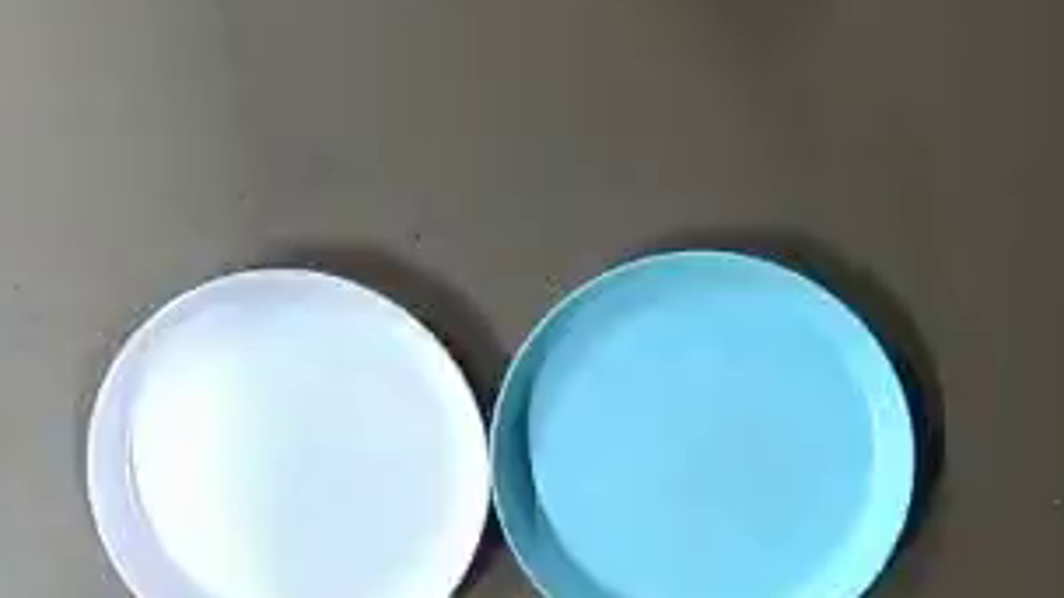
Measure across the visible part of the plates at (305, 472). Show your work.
True size ≈ 18.4 cm
Endpoints: (89, 472), (488, 472)
Size in pixels = 488 - 89 = 399 px
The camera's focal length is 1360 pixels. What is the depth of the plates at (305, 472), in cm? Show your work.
Depth = focal length · true size / size in pixels = 1360 · 18.4 / 399 = 62.7 cm
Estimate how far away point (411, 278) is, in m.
0.612
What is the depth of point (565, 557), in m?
0.612
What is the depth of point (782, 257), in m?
0.594
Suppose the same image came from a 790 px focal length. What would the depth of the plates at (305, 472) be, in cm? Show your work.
Depth = focal length · true size / size in pixels = 790 · 18.4 / 399 = 36.4 cm
